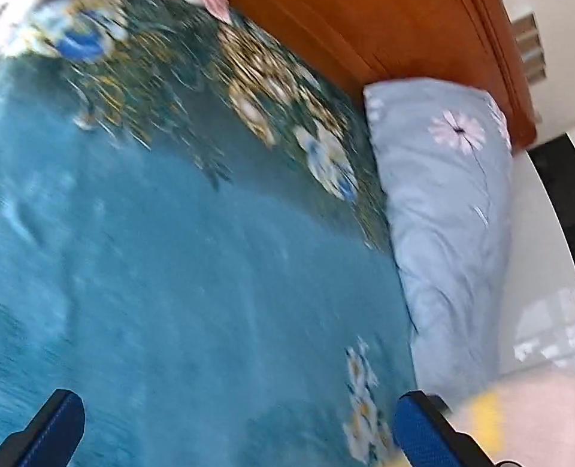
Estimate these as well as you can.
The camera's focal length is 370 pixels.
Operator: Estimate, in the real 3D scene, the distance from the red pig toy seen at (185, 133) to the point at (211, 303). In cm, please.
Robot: red pig toy not visible
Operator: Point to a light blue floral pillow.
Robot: (448, 211)
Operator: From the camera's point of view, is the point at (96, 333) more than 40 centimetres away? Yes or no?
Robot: no
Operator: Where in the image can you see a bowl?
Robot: no bowl in this image
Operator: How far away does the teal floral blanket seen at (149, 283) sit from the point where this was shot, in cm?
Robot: 27.7
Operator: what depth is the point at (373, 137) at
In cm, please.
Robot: 91.0
